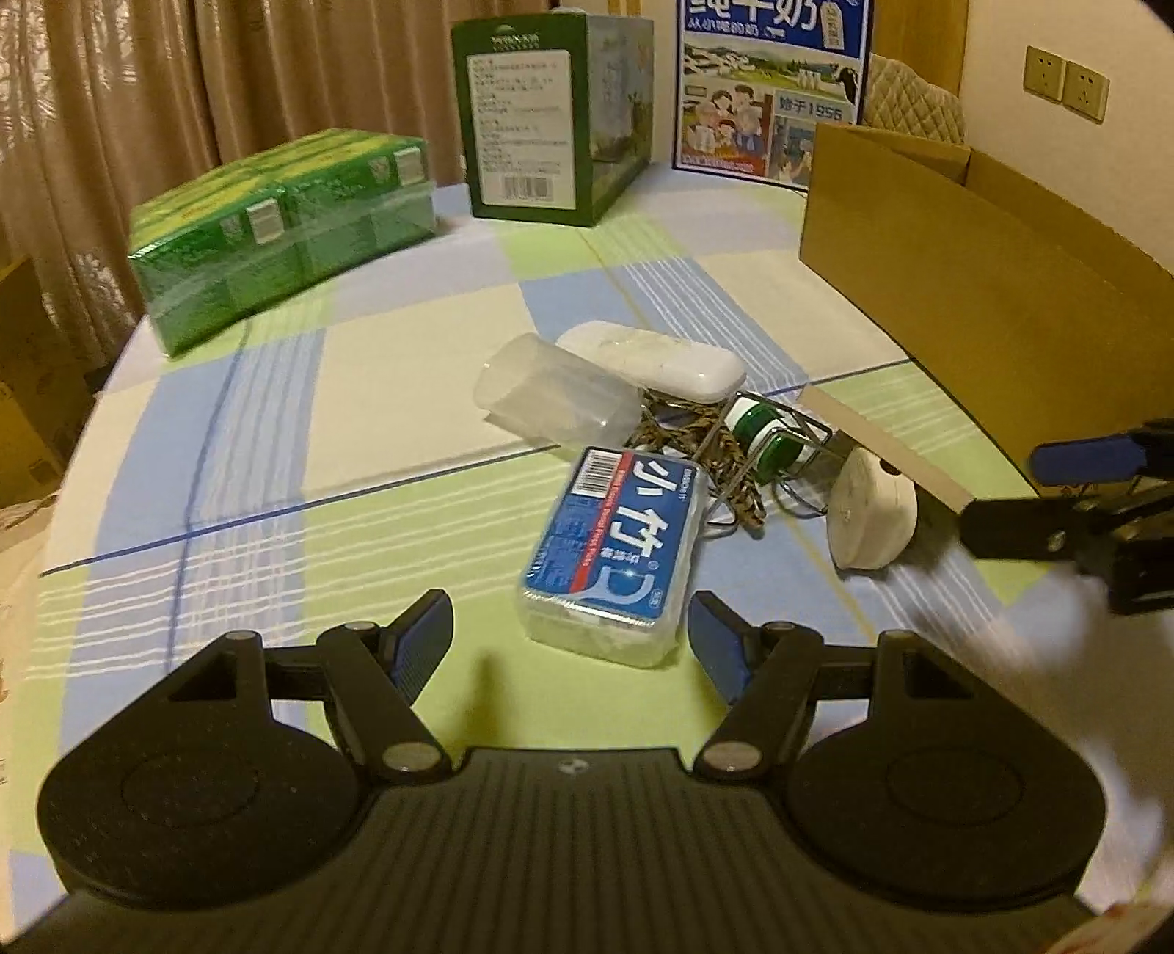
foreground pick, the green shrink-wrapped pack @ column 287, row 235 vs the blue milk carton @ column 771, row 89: the green shrink-wrapped pack
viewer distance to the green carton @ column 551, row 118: 15.7 inches
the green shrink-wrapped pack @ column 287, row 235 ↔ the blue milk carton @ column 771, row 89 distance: 20.9 inches
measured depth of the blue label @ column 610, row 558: 7.4 inches
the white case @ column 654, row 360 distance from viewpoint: 10.7 inches
